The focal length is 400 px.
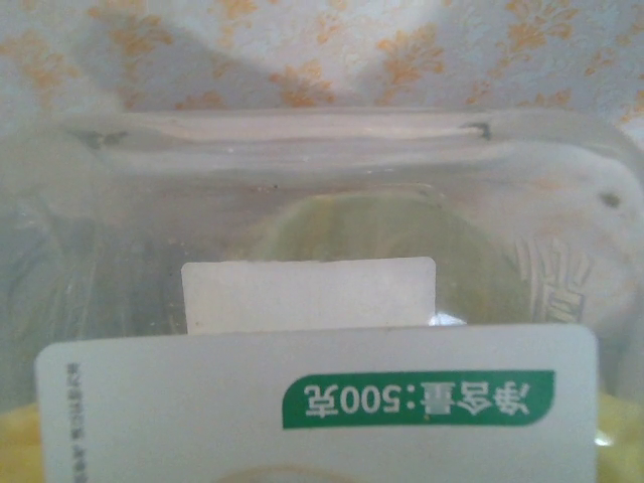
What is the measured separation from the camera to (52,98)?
35.7 centimetres

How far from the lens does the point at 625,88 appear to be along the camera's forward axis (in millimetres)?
336

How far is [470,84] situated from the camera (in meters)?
0.337

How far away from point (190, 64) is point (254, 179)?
166 millimetres

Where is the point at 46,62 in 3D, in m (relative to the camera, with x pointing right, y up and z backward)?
(-0.227, 0.151, -0.330)

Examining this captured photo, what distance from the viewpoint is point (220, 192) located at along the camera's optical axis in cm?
22.7

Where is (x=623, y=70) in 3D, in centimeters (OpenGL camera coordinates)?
(25.3, 14.2, -32.4)

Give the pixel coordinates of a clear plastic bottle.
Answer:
[322,201]

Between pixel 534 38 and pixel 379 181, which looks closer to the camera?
pixel 379 181

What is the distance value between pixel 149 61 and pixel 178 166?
0.506ft

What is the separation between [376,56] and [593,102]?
20.1cm

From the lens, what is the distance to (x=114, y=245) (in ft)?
0.741

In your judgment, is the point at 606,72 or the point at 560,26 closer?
the point at 560,26

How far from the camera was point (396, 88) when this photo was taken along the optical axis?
34.2 cm

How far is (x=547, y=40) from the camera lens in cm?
30.5

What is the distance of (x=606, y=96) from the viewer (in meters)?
0.343

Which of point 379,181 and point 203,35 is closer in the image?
point 379,181

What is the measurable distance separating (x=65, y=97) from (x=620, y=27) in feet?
1.514
